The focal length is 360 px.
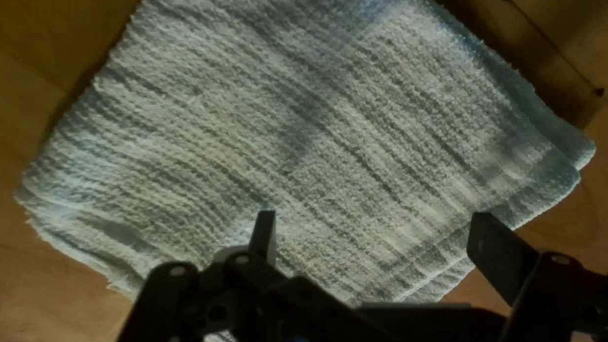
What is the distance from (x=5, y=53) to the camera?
0.162 metres

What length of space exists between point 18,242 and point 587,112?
0.300m

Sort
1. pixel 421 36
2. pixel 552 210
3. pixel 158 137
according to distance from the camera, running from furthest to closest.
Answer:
pixel 552 210
pixel 158 137
pixel 421 36

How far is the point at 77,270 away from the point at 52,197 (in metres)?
0.057

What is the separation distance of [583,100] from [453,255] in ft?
0.313

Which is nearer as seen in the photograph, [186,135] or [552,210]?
[186,135]

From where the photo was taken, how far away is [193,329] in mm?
107

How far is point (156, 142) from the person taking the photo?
16.9 cm

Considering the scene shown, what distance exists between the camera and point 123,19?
0.157 meters

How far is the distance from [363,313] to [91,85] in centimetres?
15.1

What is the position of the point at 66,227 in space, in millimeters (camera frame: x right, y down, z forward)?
(-118, 28, 180)

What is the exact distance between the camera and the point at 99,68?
0.165 m

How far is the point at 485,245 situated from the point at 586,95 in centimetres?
9.1

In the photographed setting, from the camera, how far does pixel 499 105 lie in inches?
6.11

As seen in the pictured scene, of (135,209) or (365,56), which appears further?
(135,209)

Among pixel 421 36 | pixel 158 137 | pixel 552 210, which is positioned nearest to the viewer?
pixel 421 36

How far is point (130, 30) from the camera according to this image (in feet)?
0.494

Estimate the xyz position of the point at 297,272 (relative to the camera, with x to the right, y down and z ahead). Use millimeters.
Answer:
(-4, 55, 194)

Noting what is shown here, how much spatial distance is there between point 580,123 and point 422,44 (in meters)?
0.093

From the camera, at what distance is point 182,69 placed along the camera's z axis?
0.155 metres

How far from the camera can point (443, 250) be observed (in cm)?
18.1

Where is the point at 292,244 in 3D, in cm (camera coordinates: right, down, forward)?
(-0.6, 3.8, 18.8)

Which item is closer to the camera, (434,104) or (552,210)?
(434,104)
